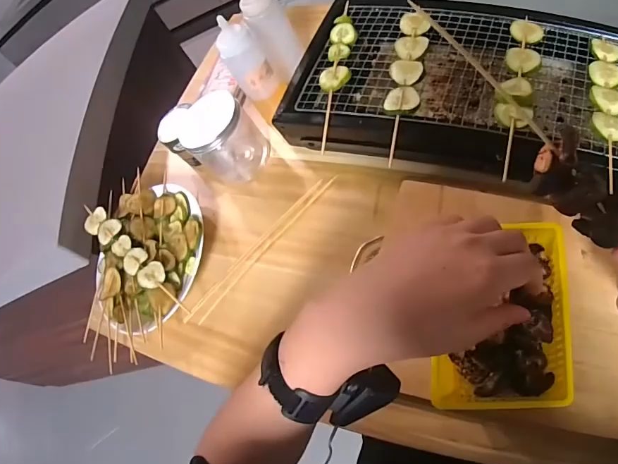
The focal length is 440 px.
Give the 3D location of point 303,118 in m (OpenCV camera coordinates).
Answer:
(-0.011, -0.135, 0.512)

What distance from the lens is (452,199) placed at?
433mm

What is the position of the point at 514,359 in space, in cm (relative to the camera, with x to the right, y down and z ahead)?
(16.8, 10.7, 32.1)

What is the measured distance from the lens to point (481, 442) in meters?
0.349

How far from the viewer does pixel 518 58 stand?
1.353 ft

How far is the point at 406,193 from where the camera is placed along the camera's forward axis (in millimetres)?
462

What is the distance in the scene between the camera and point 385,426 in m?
0.372

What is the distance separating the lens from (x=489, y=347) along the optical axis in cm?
33.3

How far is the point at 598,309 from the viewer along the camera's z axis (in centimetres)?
33.6

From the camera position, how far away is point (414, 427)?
0.367 metres

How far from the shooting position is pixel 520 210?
40.0 cm

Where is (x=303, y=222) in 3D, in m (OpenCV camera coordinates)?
(-0.006, -0.011, 0.513)
